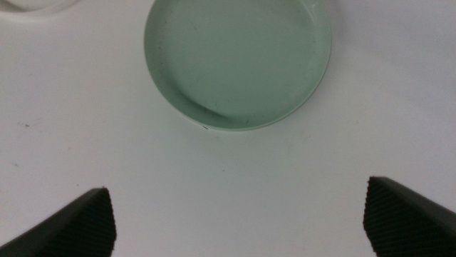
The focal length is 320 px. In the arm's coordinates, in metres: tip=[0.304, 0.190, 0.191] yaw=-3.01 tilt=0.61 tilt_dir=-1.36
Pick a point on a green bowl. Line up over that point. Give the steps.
Green bowl: pixel (239, 61)
Spot straight below the gripper: (246, 216)
Error right in the picture ≈ -0.005 m
Error up in the picture ≈ 0.152 m
Picture right, in the arm's axes = (cos(yaw), sin(yaw)) = (cos(-3.01), sin(-3.01)) = (-0.991, -0.131)
Picture up, in the arm's axes = (-sin(yaw), cos(yaw)) = (0.131, -0.991)
Move = error right × picture right + error up × picture up = -0.005 × (-0.991, -0.131) + 0.152 × (0.131, -0.991) = (0.025, -0.150) m
New position = tip + move = (0.304, 0.190) + (0.025, -0.150) = (0.329, 0.040) m
Distance to move = √(0.025² + (-0.150)²) = 0.152 m
Lined up to begin with (within 0.02 m)? 0.152 ≥ 0.02, so no
